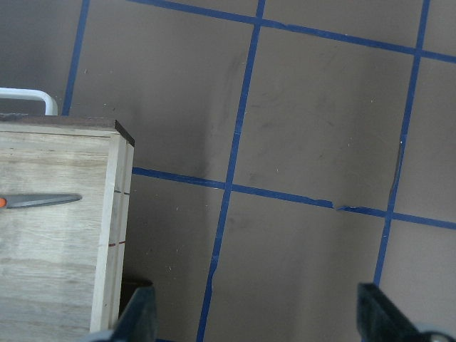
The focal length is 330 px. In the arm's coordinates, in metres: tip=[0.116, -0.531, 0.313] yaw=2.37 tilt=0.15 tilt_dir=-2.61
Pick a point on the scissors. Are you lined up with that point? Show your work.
Scissors: pixel (8, 201)
Going straight down, the gripper lands at: (231, 221)
Error right in the picture ~ -0.243 m
Error up in the picture ~ 0.038 m
Picture right, in the arm's axes = (cos(yaw), sin(yaw)) = (cos(2.37), sin(2.37)) = (-0.717, 0.697)
Picture up, in the arm's axes = (-sin(yaw), cos(yaw)) = (-0.697, -0.717)
Move = error right * picture right + error up * picture up = -0.243 * (-0.717, 0.697) + 0.038 * (-0.697, -0.717) = (0.148, -0.197) m
Target = tip + move = (0.116, -0.531) + (0.148, -0.197) = (0.264, -0.728) m
Distance to move = sqrt(0.148**2 + (-0.197)**2) = 0.246 m
Lined up (within 0.02 m)? 0.246 >= 0.02, so no
